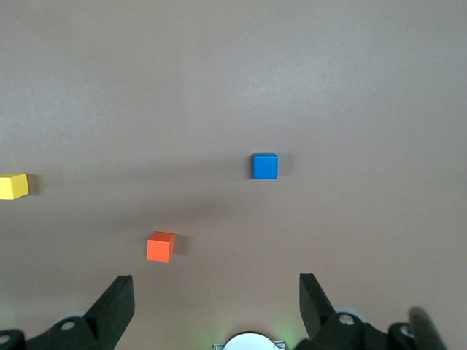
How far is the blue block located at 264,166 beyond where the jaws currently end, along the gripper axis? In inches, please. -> 16.8 in
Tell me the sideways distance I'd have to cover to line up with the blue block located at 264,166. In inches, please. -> right 3.0 in
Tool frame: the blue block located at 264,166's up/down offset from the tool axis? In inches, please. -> up 1.2 in
